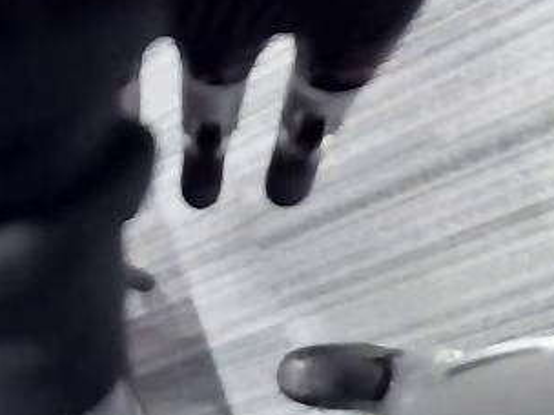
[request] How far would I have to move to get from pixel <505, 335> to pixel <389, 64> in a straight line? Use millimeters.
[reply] That's roughly 310 millimeters.
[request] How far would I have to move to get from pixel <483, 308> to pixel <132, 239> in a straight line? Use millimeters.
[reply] That's roughly 397 millimeters.
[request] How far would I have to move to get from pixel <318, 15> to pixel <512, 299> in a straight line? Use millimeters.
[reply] That's roughly 550 millimeters.
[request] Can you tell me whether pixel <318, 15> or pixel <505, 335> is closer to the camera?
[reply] Pixel <318, 15> sits closer.
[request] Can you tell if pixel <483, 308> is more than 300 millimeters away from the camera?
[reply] yes
